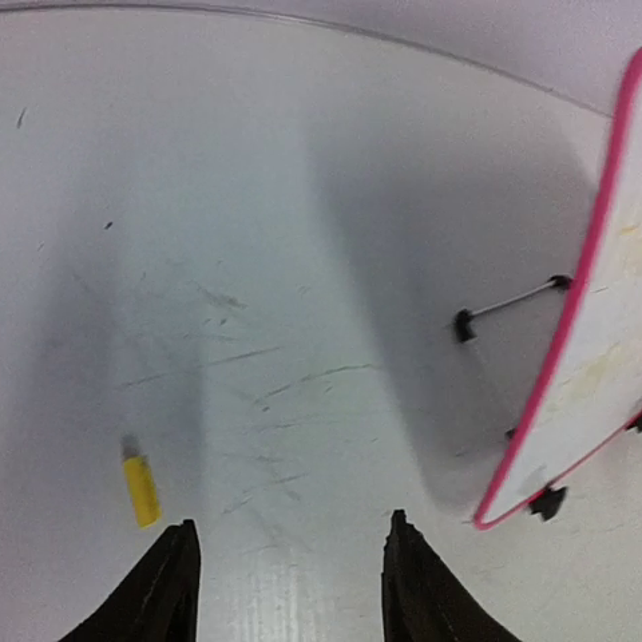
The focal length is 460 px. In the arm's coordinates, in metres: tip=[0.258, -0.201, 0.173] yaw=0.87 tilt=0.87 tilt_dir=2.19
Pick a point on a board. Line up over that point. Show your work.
Board: at (627, 293)
Spot straight below the gripper: (214, 510)
Offset right in the image: about 0.163 m
Offset up in the image: about 0.086 m
Image right, in the arm's axes = (cos(yaw), sin(yaw)) = (cos(0.87), sin(0.87)) = (0.645, 0.764)
Image up, in the arm's axes = (-sin(yaw), cos(yaw)) = (-0.764, 0.645)
Move = offset right * image right + offset up * image up = 0.163 * (0.645, 0.764) + 0.086 * (-0.764, 0.645) = (0.039, 0.180) m
Goal = tip + move = (0.258, -0.201) + (0.039, 0.180) = (0.297, -0.021) m
Length of the move = sqrt(0.039^2 + 0.180^2) = 0.184 m
Lined up before moving (within 0.02 m)? 0.184 >= 0.02, so no
